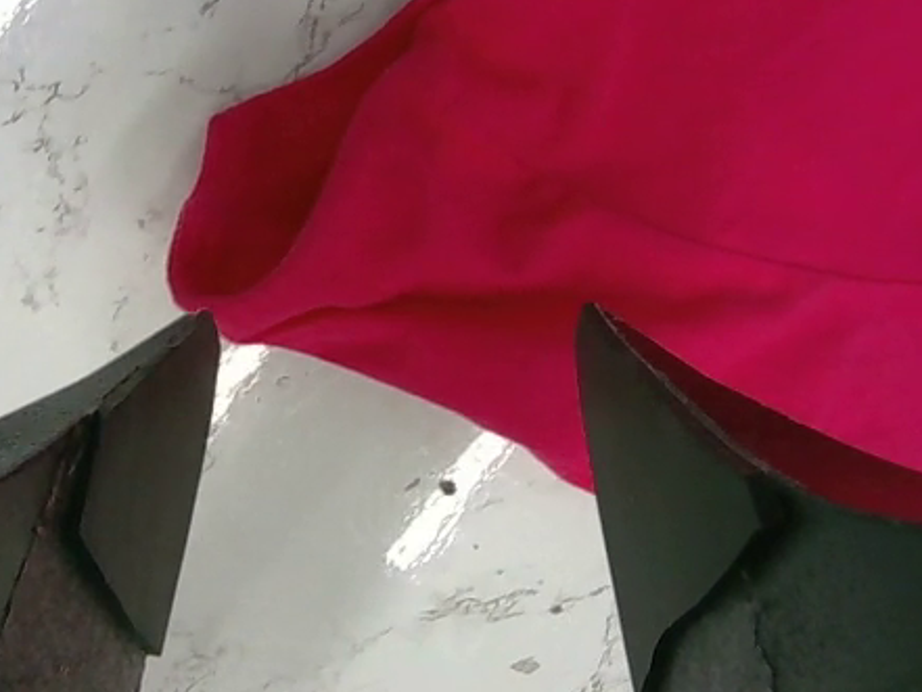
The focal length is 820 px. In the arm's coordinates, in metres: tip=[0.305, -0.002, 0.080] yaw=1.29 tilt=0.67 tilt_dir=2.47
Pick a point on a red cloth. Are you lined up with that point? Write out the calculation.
Red cloth: pixel (726, 90)
Spot straight below the gripper: (330, 255)
Gap right in the picture ≈ 0.119 m
Gap up in the picture ≈ 0.034 m
Picture right, in the arm's axes = (cos(yaw), sin(yaw)) = (cos(1.29), sin(1.29)) = (0.277, 0.961)
Picture up, in the arm's axes = (-sin(yaw), cos(yaw)) = (-0.961, 0.277)
Move = gap right × picture right + gap up × picture up = 0.119 × (0.277, 0.961) + 0.034 × (-0.961, 0.277) = (0.000, 0.124) m
New position = tip + move = (0.305, -0.002) + (0.000, 0.124) = (0.305, 0.122) m
Distance to move = √(0.000² + 0.124²) = 0.124 m
Lined up (within 0.02 m)? 0.124 ≥ 0.02, so no
